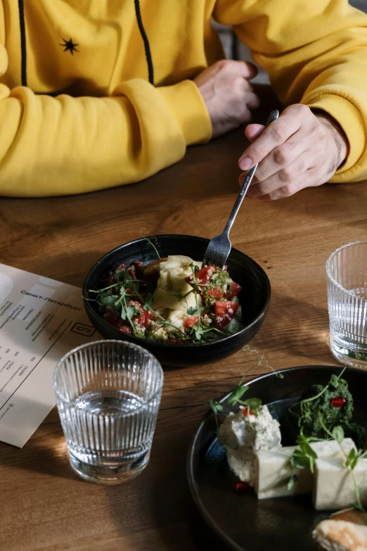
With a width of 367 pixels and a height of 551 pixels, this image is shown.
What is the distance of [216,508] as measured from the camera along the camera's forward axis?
65cm

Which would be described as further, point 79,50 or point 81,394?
point 79,50

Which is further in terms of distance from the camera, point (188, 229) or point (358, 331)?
point (188, 229)

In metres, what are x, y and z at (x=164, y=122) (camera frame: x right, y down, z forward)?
(-0.04, -0.31, 1.25)

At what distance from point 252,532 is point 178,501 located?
94 mm

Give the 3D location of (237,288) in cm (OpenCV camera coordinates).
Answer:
(8, 2, 93)

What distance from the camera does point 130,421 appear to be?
67 centimetres

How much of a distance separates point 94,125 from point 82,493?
765 mm

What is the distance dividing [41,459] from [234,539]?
251mm

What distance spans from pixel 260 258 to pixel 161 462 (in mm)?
448

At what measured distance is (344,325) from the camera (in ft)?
2.80

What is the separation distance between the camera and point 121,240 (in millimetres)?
1113

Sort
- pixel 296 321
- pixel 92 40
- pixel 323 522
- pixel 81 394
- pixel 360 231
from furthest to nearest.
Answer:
pixel 92 40
pixel 360 231
pixel 296 321
pixel 81 394
pixel 323 522

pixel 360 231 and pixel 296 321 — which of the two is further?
pixel 360 231

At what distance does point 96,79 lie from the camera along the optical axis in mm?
1446

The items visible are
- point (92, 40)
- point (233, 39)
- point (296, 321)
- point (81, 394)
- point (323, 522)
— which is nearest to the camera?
point (323, 522)

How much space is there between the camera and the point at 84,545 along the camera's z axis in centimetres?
64

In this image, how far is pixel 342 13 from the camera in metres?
1.38

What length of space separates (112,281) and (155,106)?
48 cm

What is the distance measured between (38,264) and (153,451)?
451 millimetres

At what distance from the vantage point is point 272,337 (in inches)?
35.9

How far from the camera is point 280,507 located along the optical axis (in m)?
0.65

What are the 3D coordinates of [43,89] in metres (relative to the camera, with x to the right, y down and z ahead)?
(-0.33, -0.43, 1.47)
